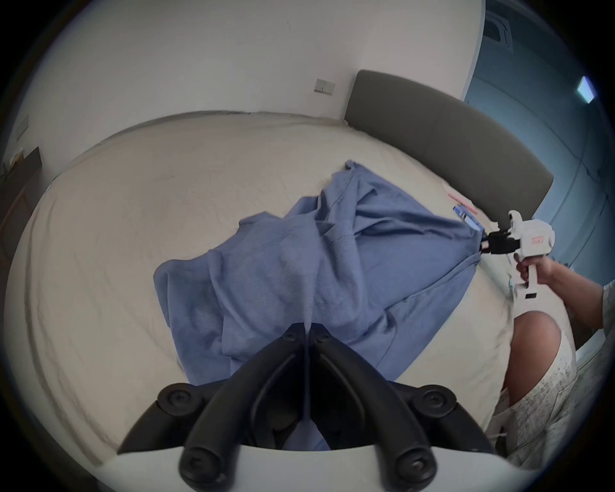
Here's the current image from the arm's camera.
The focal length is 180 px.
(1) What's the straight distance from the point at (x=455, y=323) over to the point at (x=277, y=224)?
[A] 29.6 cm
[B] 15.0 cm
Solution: A
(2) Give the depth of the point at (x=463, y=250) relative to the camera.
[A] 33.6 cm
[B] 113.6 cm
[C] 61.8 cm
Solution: A
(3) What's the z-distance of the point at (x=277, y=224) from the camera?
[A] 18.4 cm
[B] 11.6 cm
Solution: A
